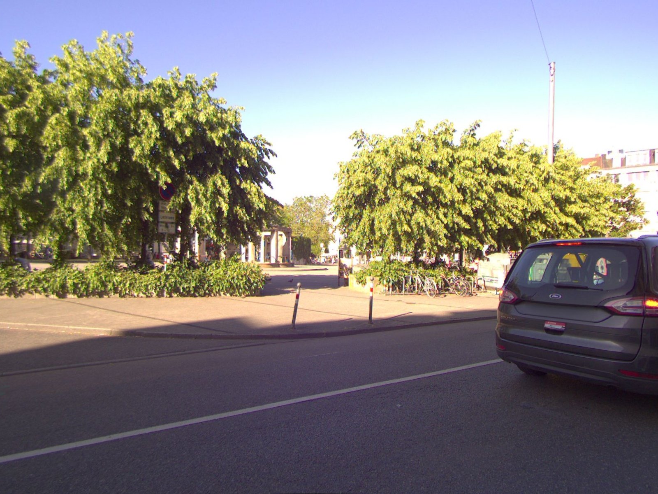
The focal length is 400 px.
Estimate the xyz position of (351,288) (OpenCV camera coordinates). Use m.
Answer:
(0.88, 1.63, 16.43)

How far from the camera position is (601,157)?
7452cm

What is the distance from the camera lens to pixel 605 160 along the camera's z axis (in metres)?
73.5

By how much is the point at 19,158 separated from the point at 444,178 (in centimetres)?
1466

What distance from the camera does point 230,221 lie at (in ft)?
46.7

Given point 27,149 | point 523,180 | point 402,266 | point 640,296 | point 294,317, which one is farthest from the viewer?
point 523,180

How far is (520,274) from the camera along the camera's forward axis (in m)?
4.43

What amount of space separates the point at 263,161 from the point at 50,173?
21.7ft

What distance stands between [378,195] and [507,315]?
510 inches

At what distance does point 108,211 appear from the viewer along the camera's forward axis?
12643 mm

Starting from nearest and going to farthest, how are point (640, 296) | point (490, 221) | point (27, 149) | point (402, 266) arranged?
point (640, 296) → point (27, 149) → point (402, 266) → point (490, 221)

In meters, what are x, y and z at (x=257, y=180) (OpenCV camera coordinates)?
(-2.79, -2.48, 15.60)

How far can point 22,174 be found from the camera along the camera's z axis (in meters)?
11.5

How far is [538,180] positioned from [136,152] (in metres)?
17.7

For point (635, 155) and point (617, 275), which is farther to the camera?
point (635, 155)

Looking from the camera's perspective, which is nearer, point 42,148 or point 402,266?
point 42,148

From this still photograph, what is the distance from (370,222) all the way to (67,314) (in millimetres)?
11431

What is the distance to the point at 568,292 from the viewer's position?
405 cm

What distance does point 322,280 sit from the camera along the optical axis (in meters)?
20.4

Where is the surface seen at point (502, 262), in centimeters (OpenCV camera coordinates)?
(207, 17, 491)

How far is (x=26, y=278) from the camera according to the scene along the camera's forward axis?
12095 millimetres

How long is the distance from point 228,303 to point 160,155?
195 inches

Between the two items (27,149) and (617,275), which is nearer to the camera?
(617,275)
